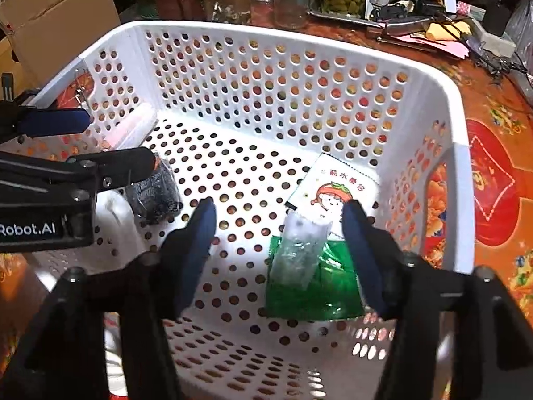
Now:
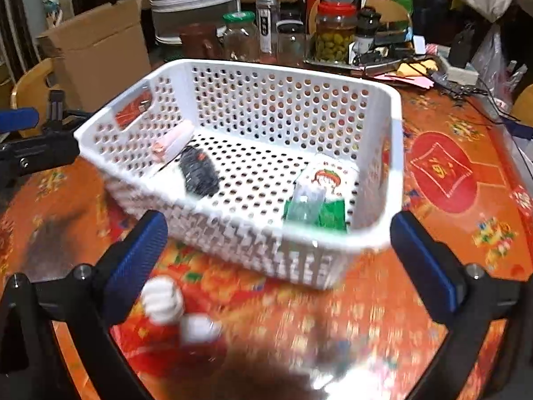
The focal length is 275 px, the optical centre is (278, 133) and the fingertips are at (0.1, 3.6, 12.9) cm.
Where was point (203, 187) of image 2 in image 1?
[157, 212]
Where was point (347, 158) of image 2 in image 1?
[363, 163]
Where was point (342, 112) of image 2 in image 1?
[363, 103]
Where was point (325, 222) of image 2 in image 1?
[327, 273]
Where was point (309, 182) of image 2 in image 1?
[308, 204]
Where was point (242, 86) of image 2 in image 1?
[213, 57]
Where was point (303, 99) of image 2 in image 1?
[303, 79]
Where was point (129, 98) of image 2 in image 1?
[59, 87]
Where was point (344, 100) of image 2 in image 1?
[367, 86]
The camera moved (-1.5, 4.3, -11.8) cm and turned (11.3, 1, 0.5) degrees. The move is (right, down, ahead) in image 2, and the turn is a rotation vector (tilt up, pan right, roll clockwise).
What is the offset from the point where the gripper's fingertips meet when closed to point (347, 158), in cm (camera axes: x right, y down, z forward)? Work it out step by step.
In image 1: (363, 163)
Lens distortion: small
Without the rotation = (363, 163) rotated by (-11.3, -1, -0.5) degrees = (362, 219)
Shift in y = 219 - 158 = 61 px
Pixels from centre = 219 - 133 = 86 px
Depth = (focal length · move down - pixels from centre · move ahead) / shift = (275 · 4.3 - 86 · (-11.8)) / 61 = (1182.5 - (-1014.8)) / 61 = 2197.3 / 61 = 36.0 cm
Right of the camera ≈ 9.2 cm
Down from the camera ≈ 3.3 cm
Offset = (right, down, depth) - fingertips = (9.2, 3.3, 36.0) - (0.1, 3.6, 12.9) = (9.1, -0.3, 23.1) cm
Between the fingers? no
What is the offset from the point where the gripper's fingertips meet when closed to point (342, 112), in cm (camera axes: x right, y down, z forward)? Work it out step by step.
In image 1: (363, 103)
Lens distortion: small
Without the rotation = (363, 103) rotated by (-11.3, -1, -0.5) degrees = (358, 157)
Shift in y = 157 - 112 = 45 px
Pixels from centre = 157 - 133 = 24 px
Depth = (focal length · move down - pixels from centre · move ahead) / shift = (275 · 4.3 - 24 · (-11.8)) / 45 = (1182.5 - (-283.2)) / 45 = 1465.7 / 45 = 32.6 cm
Right of the camera ≈ 7.7 cm
Down from the camera ≈ -2.5 cm
Offset = (right, down, depth) - fingertips = (7.7, -2.5, 32.6) - (0.1, 3.6, 12.9) = (7.6, -6.1, 19.7) cm
Between the fingers? no
